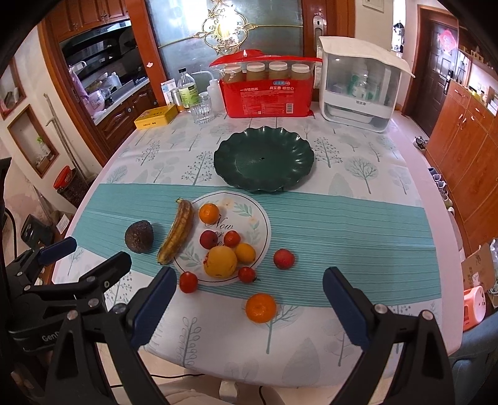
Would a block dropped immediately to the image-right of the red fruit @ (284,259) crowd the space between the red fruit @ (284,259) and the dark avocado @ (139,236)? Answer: no
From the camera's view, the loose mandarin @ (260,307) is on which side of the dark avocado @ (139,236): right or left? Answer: right
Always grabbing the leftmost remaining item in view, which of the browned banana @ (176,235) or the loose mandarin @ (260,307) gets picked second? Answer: the loose mandarin
